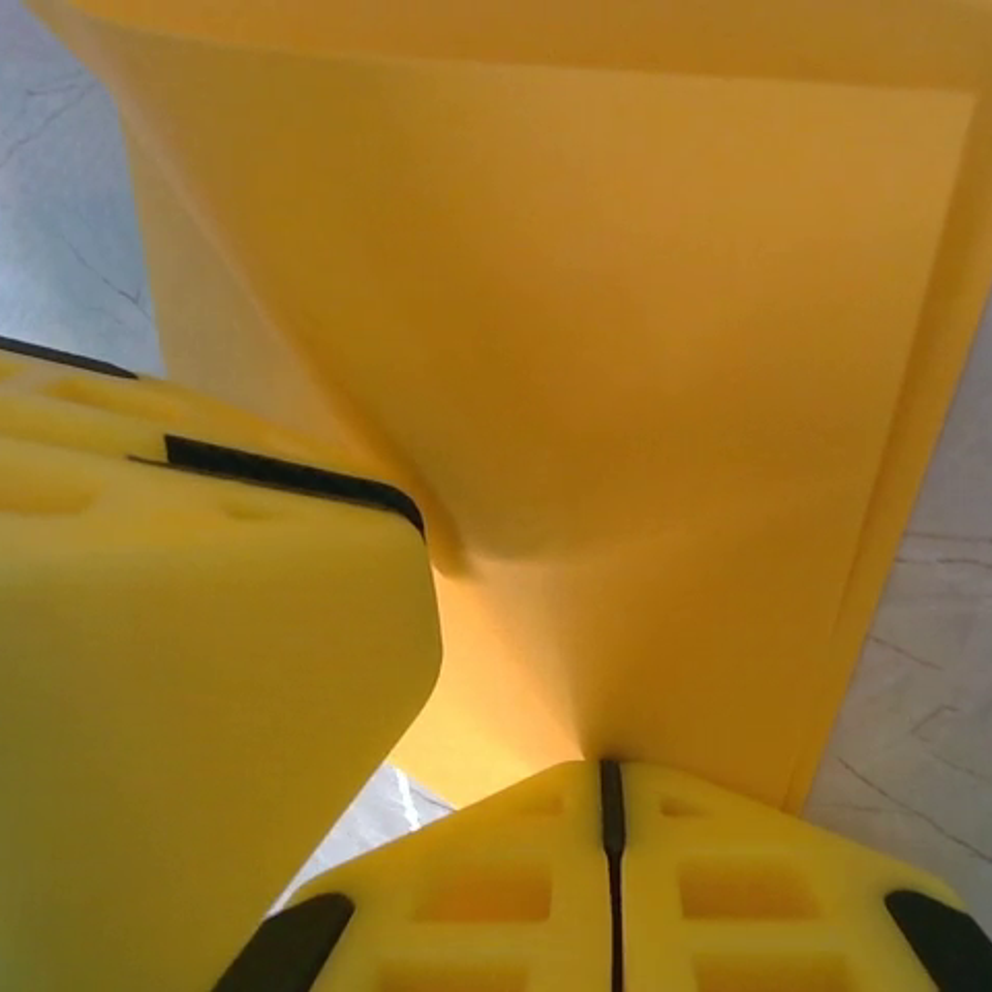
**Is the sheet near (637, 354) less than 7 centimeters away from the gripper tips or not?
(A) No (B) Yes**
B

